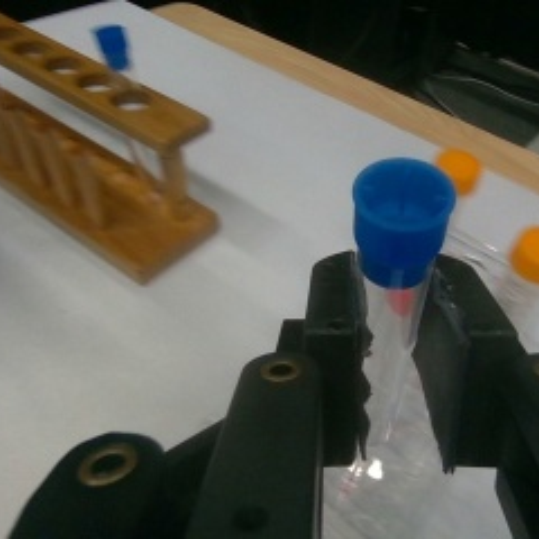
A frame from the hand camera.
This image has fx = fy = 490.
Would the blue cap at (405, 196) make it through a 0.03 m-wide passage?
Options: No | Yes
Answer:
Yes
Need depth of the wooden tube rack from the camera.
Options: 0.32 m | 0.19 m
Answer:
0.32 m
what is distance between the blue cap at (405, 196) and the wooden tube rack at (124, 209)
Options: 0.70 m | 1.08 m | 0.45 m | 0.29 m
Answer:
0.29 m
